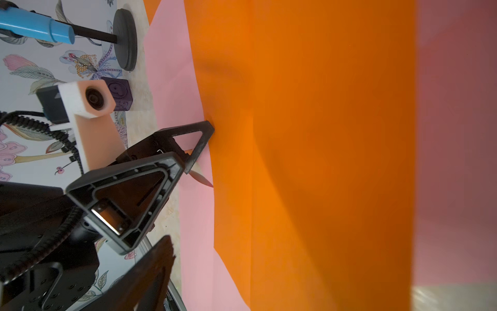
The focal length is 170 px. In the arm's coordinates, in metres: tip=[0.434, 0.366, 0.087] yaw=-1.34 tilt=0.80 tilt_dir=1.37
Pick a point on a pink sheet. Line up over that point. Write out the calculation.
Pink sheet: pixel (209, 289)
Where the gripper would land: (299, 205)
Gap right in the image ≈ -0.147 m
Gap up in the image ≈ -0.187 m
Image right, in the arm's axes = (cos(yaw), sin(yaw)) = (cos(-1.34), sin(-1.34)) = (0.229, -0.973)
Image up, in the arm's axes = (-sin(yaw), cos(yaw)) = (0.973, 0.229)
Move = gap right · image right + gap up · image up = -0.147 · (0.229, -0.973) + (-0.187) · (0.973, 0.229) = (-0.216, 0.100) m
New position = tip + move = (0.434, 0.366) + (-0.216, 0.100) = (0.218, 0.466) m
Distance to move = √((-0.216)² + 0.100²) = 0.238 m
Lined up before moving (within 0.02 m)? 0.238 ≥ 0.02, so no
